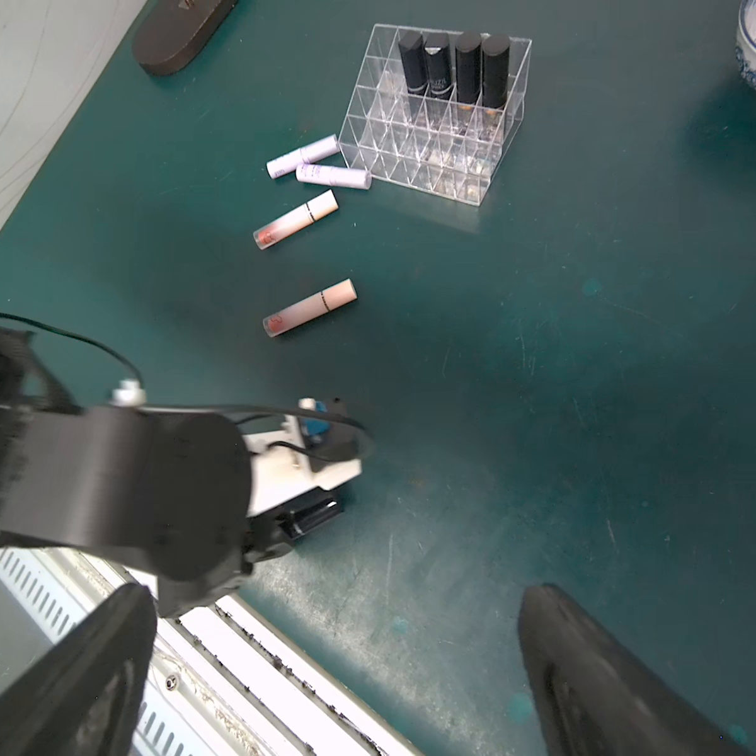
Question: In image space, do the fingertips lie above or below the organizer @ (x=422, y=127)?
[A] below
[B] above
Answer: A

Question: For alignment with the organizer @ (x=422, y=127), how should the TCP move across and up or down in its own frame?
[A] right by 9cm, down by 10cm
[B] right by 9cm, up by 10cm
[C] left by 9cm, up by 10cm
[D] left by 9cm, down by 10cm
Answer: B

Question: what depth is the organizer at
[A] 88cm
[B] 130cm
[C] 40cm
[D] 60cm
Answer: C

